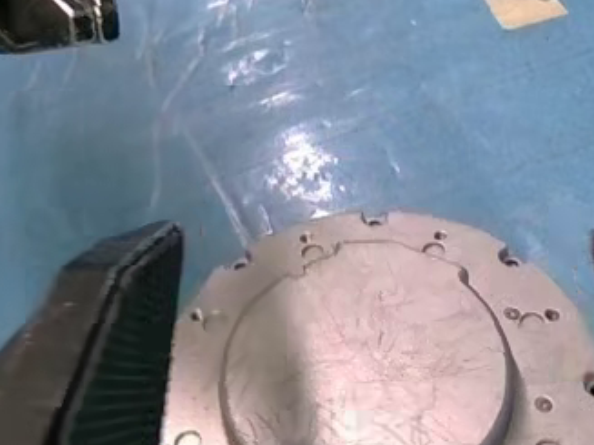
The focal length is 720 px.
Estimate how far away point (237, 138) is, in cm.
26.3
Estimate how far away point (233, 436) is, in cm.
13.6
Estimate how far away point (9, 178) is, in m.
0.281
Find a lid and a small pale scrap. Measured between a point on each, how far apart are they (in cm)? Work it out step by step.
Lid: at (371, 378), depth ≈ 13.5 cm
Small pale scrap: at (524, 11), depth ≈ 26.9 cm
Difference across the image ≈ 12.3 cm
Depth difference = 26.9 - 13.5 = 13.4 cm
Total distance = √(difference across the image² + depth difference²) = √(12.3² + 13.4²) = 18.2 cm
